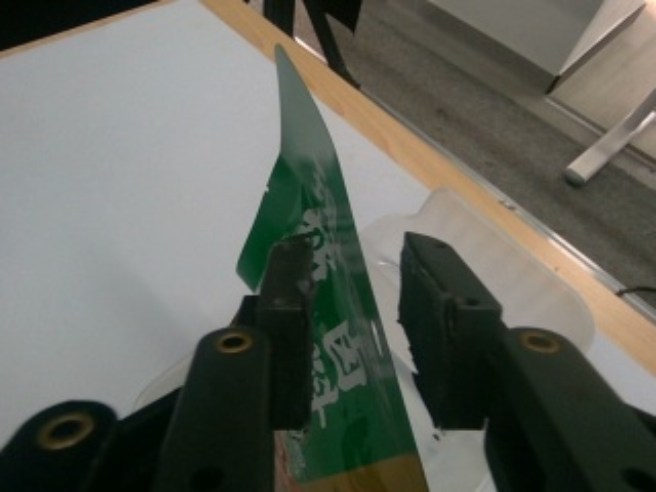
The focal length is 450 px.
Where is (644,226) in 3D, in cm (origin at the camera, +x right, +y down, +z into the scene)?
(89.1, -5.5, 126.3)

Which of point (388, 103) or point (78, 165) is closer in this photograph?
point (78, 165)

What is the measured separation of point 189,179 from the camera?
15.00 inches

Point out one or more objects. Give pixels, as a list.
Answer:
- pouch (322,267)
- clear tub (490,255)

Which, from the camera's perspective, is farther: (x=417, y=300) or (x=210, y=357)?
(x=417, y=300)

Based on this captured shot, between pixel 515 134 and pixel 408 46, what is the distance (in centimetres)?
49.4

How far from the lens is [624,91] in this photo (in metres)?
1.57

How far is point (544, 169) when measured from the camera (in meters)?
1.33

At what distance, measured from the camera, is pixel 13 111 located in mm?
397

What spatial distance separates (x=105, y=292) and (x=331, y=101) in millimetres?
294

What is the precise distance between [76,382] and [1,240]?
0.13 metres

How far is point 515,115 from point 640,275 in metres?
0.60

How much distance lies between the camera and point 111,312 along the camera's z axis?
0.31m

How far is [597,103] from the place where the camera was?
1511 mm

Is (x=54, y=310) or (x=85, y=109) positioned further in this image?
(x=85, y=109)

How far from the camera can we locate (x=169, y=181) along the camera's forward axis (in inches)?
14.85

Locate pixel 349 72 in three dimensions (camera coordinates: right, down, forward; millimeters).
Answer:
(69, -555, 1427)

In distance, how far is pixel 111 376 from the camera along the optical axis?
28.8 centimetres
